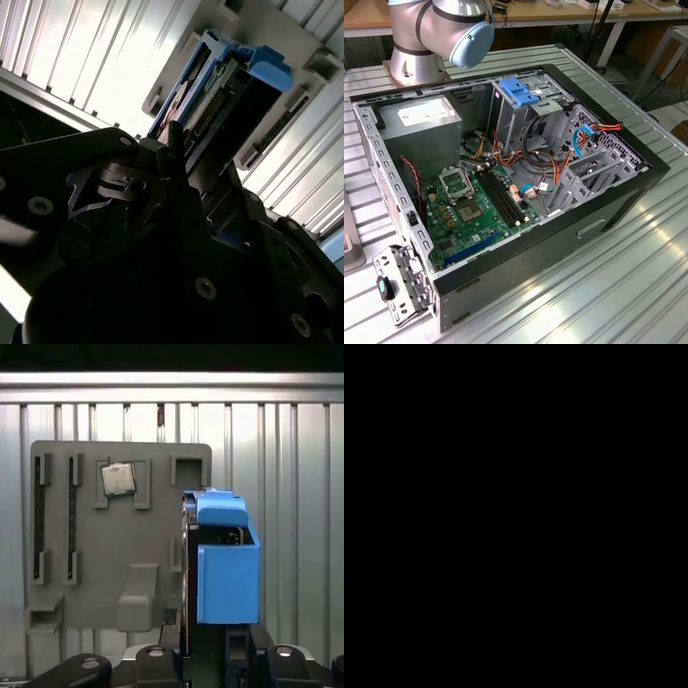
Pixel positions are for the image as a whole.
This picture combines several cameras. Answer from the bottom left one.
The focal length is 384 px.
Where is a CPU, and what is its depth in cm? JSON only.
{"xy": [117, 479], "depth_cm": 43.1}
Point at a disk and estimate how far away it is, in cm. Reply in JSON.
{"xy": [225, 565], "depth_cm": 11.5}
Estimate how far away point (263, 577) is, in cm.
46.2
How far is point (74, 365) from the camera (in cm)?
123.2
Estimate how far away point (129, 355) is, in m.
1.234
